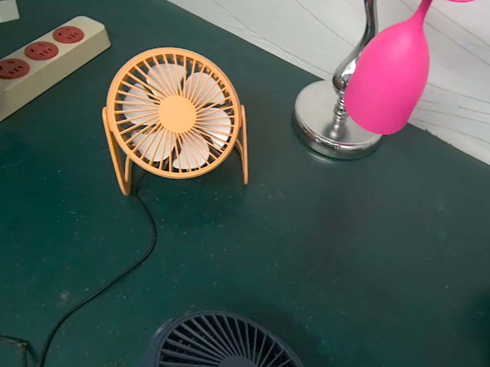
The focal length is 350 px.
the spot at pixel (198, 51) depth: 660 mm
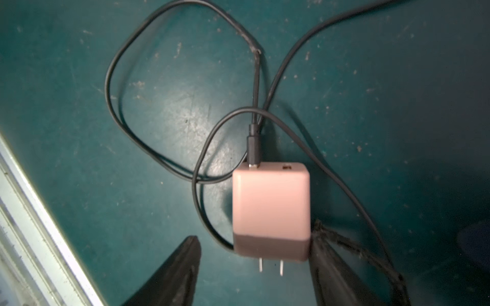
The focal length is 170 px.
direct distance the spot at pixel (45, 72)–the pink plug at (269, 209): 195 mm
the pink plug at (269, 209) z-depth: 83 mm
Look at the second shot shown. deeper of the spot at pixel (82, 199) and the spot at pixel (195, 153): The spot at pixel (82, 199)
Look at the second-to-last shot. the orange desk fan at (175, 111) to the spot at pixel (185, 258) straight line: 155 mm
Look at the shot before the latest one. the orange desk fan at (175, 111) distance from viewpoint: 423 mm
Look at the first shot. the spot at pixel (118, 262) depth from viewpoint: 411 mm
